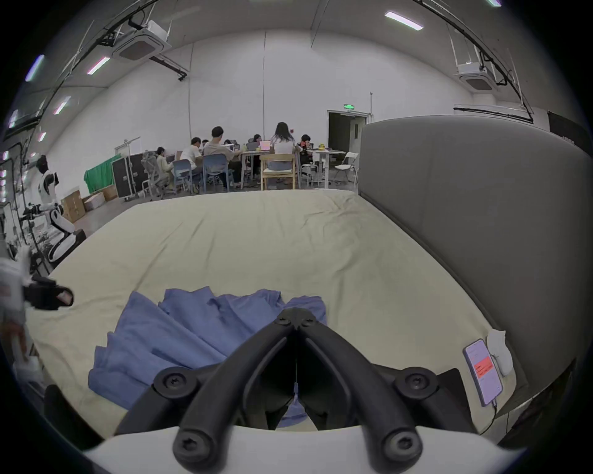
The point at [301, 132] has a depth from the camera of 514.1 cm.
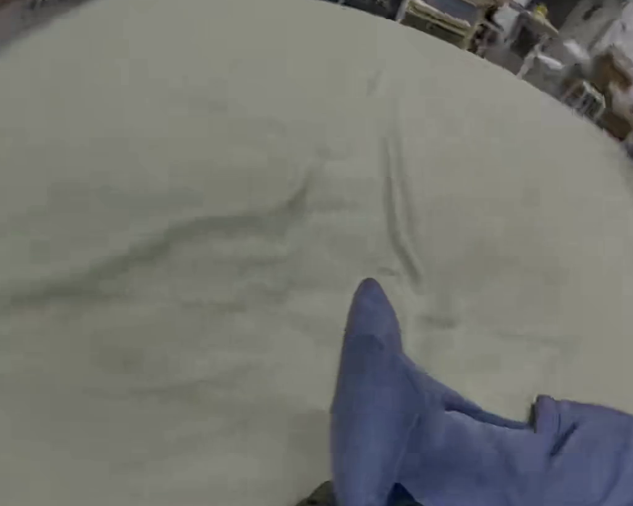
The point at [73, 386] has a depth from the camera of 20.9 cm.
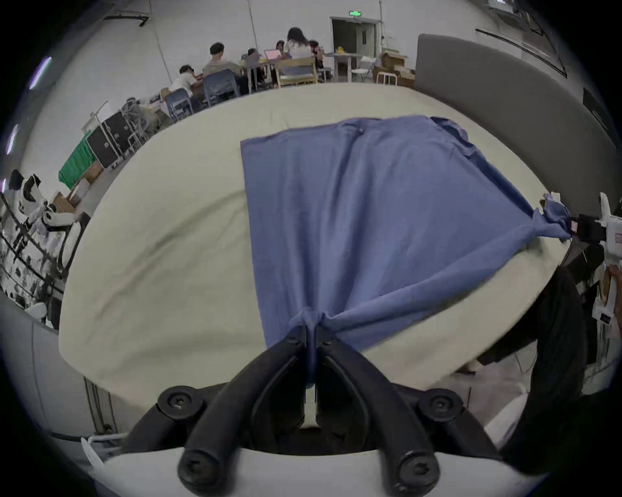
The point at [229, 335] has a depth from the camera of 18.3 cm.
